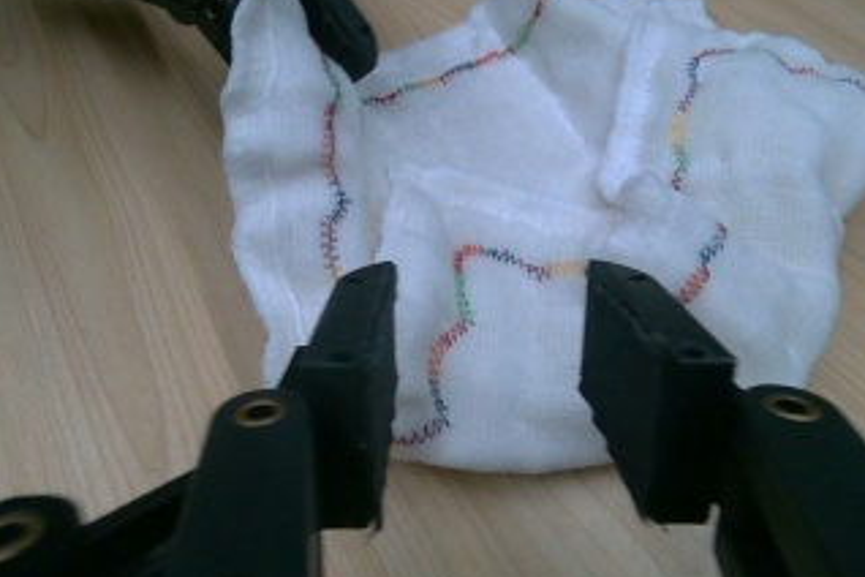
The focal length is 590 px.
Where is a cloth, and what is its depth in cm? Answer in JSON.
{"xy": [588, 129], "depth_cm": 22.6}
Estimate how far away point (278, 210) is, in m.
0.16
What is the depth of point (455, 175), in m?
0.21
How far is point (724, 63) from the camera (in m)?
0.21
